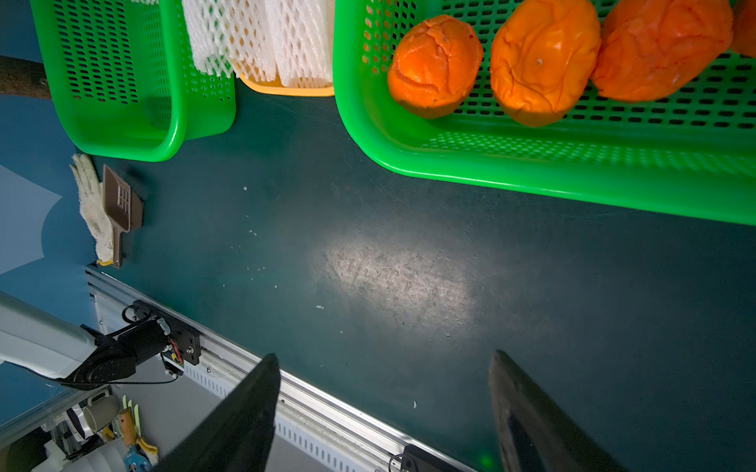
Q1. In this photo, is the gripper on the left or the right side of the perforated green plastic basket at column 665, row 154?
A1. left

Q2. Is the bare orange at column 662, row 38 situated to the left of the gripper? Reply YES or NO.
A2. NO

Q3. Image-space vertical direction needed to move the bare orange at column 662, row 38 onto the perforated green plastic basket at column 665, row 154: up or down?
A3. down

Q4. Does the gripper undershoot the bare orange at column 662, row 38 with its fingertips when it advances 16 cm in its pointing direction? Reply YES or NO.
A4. NO

